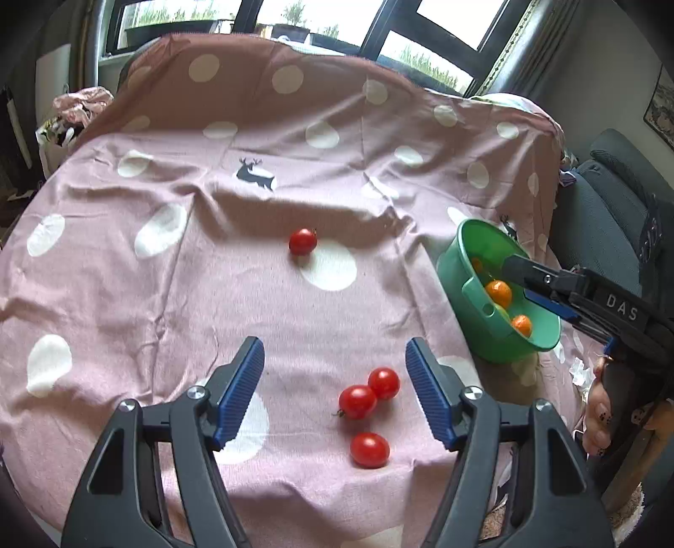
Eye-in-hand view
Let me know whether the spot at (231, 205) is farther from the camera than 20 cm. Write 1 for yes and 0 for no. 1
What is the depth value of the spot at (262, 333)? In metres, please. Close to 0.212 m.
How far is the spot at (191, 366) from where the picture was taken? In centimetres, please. I'd say 16.7 cm.
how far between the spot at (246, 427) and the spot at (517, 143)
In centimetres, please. Roughly 80.7 cm.
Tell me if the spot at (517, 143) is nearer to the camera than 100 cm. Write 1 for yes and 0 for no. 1
